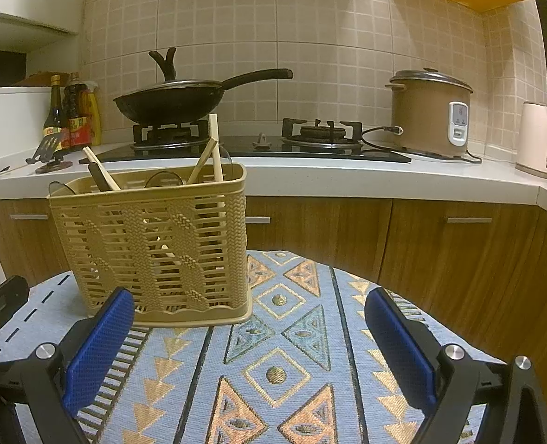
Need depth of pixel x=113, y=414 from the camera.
159 millimeters, roughly.
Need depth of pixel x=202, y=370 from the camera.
214 millimeters, roughly.
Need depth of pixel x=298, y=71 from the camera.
914 millimeters, roughly.
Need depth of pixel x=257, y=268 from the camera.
367 millimeters, roughly.
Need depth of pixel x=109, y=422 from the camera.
150 millimeters, roughly.
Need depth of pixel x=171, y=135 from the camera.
695 millimeters, roughly.
